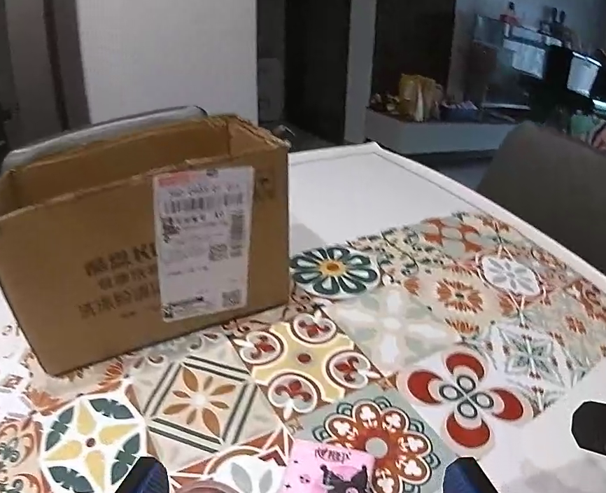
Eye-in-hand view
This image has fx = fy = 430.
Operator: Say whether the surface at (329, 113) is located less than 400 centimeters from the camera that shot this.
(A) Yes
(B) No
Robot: (A) Yes
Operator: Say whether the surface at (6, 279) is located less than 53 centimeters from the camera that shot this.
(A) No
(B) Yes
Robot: (B) Yes
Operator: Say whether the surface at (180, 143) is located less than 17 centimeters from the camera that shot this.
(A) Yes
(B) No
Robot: (B) No
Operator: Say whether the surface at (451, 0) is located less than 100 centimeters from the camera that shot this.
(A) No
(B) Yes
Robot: (A) No
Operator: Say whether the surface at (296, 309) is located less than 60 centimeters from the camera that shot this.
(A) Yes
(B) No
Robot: (A) Yes
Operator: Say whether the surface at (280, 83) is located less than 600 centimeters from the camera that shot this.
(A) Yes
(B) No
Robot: (A) Yes
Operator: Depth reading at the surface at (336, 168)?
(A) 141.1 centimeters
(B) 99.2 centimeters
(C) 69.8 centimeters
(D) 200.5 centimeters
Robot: (C) 69.8 centimeters
